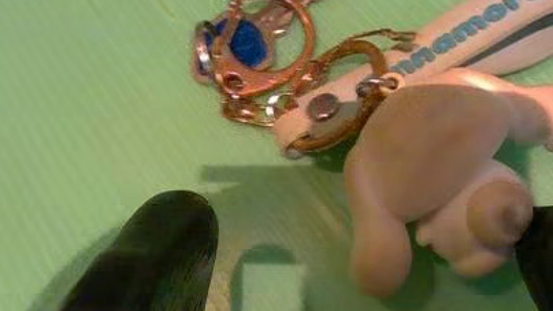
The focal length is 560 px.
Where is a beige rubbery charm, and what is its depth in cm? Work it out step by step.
Position in the image: (423, 166)
Opposite edges: (393, 292), (488, 75)
Size in the image = sqrt((488 - 393)**2 + (292 - 75)**2) = 237 px
Actual size ~ 4.5 cm
Depth = focal length * actual size / size in the image = 560 * 4.5 / 237 = 10.6 cm
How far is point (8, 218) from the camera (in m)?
0.147
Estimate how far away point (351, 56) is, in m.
0.133
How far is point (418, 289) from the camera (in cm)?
11.8
